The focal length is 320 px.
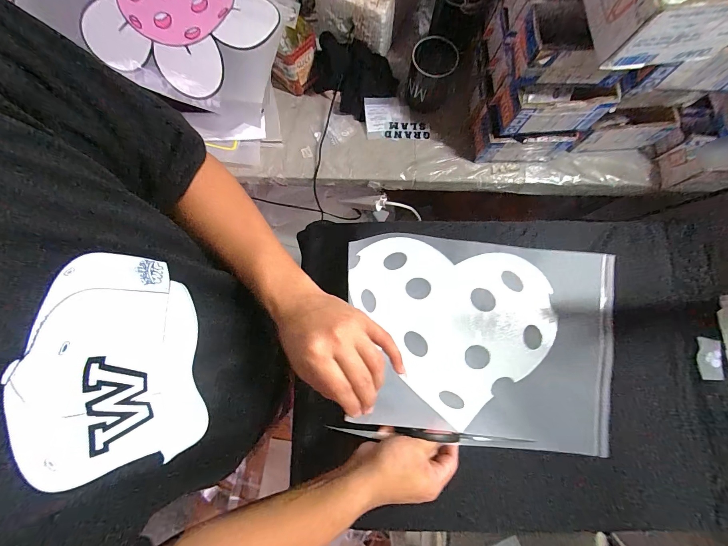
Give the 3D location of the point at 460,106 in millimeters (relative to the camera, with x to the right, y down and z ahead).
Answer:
(182, -315, 600)

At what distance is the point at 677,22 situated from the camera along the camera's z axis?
33.5 centimetres

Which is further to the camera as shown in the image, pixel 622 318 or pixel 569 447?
pixel 622 318

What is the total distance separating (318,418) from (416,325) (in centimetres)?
18.5

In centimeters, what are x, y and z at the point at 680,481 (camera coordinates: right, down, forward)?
(41.4, 27.4, 41.6)

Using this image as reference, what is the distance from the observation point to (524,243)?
0.456m

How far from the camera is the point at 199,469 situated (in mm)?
291

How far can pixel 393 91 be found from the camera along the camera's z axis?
2.046 ft

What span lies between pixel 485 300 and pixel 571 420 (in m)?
0.186

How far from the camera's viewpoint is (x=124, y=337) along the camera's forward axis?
0.217 meters

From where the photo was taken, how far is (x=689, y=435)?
1.416ft

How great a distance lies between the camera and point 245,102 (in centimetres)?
49.0

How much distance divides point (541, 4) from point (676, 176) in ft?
1.414

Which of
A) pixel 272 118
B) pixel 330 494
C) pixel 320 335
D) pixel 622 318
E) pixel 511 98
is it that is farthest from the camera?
pixel 272 118

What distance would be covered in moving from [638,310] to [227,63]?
0.695 meters

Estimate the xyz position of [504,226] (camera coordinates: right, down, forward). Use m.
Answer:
(0.203, -0.067, 0.461)

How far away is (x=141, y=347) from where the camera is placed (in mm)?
230

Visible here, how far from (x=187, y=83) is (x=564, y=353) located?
2.211 feet

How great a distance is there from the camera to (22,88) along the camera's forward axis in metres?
0.180

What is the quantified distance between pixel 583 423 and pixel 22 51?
0.625 meters

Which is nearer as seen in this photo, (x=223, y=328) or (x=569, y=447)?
(x=223, y=328)

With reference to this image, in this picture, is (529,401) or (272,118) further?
(272,118)

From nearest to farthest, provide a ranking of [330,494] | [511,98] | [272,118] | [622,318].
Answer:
[330,494] < [622,318] < [511,98] < [272,118]
